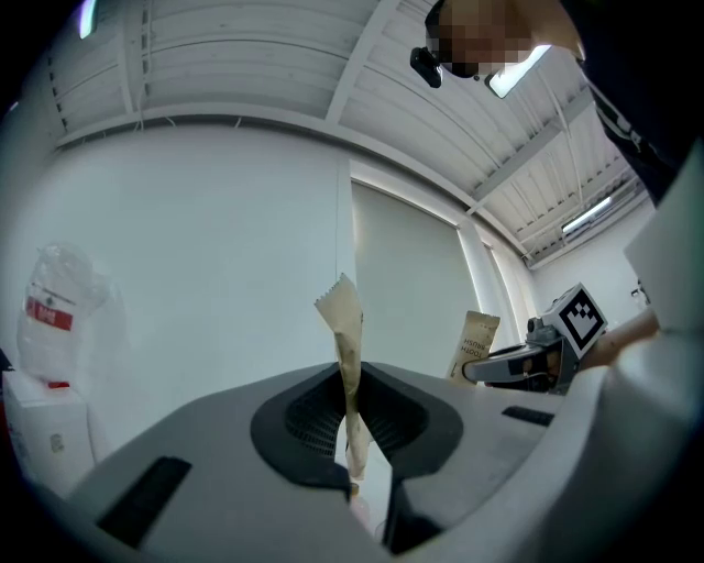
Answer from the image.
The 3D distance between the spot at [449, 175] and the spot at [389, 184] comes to 88.8 centimetres.
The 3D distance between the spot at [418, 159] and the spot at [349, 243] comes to 152.0 centimetres.
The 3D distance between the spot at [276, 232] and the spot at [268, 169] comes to 50.0 centimetres.
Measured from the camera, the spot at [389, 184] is 146.4 centimetres away.
